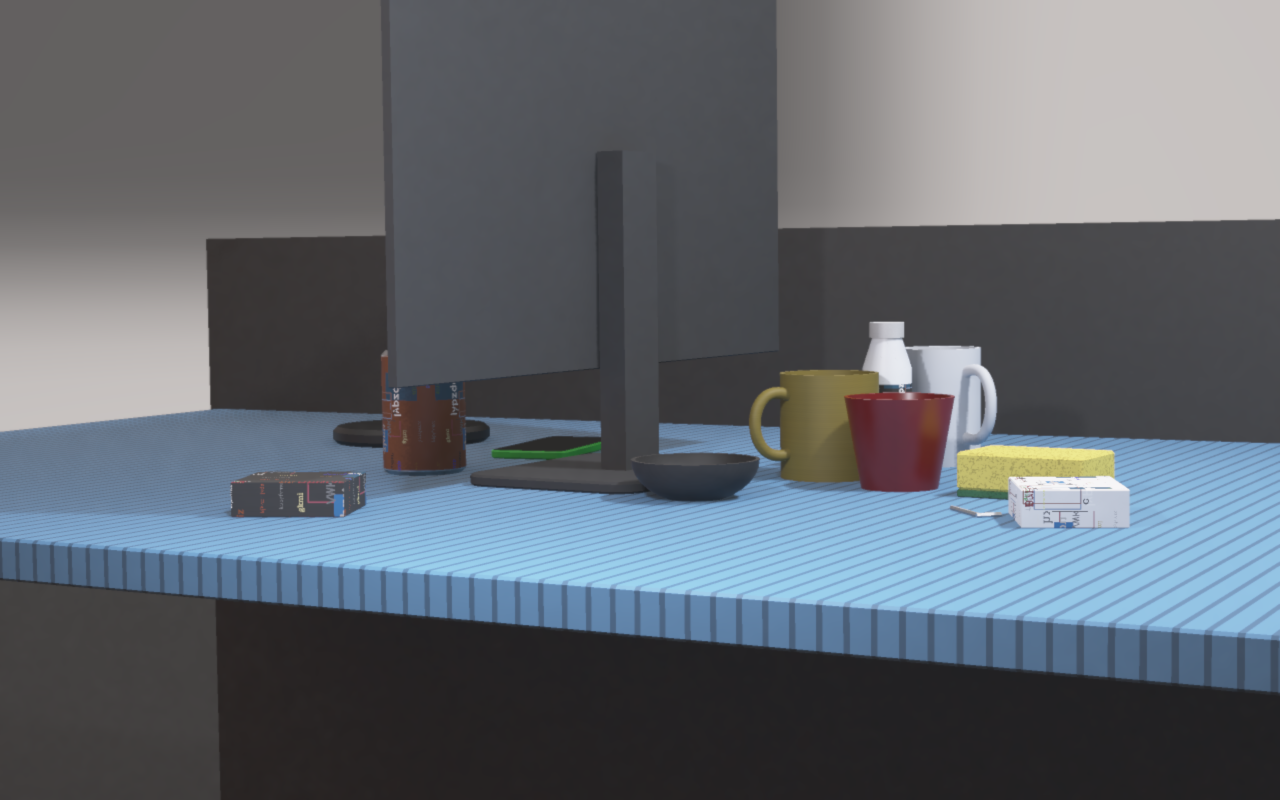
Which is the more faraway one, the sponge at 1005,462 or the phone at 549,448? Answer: The phone, by depth.
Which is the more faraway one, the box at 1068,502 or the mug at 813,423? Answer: The mug, by depth.
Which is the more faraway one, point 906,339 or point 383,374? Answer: Point 906,339, by depth.
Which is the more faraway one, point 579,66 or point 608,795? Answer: Point 608,795, by depth.
